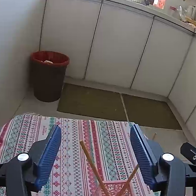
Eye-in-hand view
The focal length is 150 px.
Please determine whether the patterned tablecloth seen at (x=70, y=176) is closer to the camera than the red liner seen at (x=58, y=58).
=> Yes
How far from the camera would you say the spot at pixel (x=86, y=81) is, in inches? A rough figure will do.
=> 50 in
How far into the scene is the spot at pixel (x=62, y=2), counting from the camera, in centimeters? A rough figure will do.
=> 90 cm
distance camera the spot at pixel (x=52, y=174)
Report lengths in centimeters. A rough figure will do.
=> 37 cm
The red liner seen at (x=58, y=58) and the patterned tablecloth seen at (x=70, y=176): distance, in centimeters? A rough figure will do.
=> 87 cm
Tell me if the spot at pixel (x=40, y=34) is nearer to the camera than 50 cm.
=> No
